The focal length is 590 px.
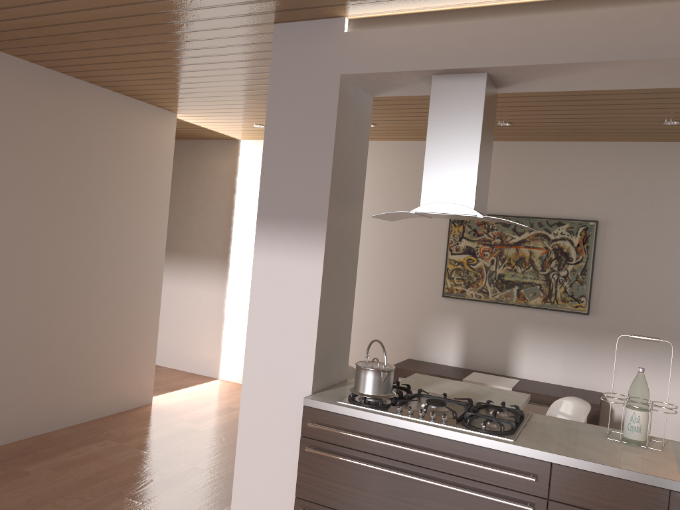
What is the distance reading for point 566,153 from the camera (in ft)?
16.7

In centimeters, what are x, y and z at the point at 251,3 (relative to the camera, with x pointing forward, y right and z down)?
(272, -41, -116)

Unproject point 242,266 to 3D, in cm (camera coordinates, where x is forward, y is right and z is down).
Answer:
(655, -109, 13)

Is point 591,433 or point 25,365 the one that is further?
point 25,365

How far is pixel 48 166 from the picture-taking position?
4.29m

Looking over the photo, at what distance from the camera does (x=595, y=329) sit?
16.3 feet

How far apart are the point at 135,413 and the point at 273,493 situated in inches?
107

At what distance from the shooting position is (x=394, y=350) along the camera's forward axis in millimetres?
5745

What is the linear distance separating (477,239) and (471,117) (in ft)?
9.64

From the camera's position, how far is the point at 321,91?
282 centimetres

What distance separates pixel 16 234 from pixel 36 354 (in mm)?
904

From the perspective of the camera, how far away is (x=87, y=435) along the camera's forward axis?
14.8 ft

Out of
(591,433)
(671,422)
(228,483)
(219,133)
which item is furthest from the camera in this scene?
(219,133)

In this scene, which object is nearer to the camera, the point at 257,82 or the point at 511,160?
the point at 257,82

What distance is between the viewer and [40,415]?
4.43 m

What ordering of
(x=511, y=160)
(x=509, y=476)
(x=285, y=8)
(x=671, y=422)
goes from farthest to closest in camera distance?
(x=511, y=160)
(x=671, y=422)
(x=285, y=8)
(x=509, y=476)

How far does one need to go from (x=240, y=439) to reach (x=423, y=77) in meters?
1.98

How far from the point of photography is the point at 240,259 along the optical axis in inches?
258

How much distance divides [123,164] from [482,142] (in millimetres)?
3389

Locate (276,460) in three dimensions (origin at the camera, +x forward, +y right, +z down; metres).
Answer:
(2.88, -0.31, 1.01)

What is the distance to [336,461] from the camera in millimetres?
2654

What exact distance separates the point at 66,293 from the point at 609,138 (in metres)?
4.51

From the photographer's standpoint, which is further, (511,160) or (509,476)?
(511,160)
